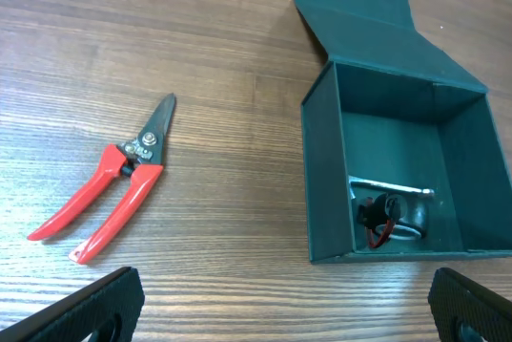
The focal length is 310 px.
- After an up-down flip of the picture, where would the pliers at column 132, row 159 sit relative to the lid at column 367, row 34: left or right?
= left
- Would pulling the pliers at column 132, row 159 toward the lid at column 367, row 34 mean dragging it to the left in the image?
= no
